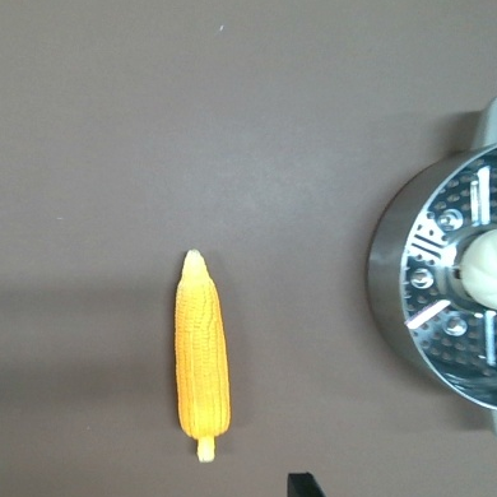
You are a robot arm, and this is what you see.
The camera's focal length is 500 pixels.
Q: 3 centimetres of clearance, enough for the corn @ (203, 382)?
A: Nope
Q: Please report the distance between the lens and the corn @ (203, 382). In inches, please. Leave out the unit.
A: 17.9
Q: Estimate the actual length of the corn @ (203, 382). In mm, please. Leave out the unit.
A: 207
